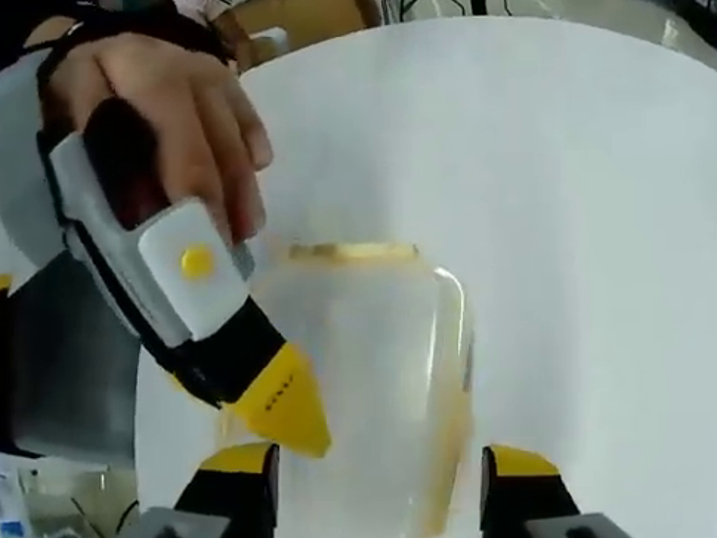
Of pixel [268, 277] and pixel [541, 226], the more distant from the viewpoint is pixel [268, 277].
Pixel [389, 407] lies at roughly 18.0 centimetres from the camera.
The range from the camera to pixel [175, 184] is 7.1 centimetres.
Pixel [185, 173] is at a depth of 7.2 centimetres.
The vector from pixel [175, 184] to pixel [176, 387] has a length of 25.0 centimetres.
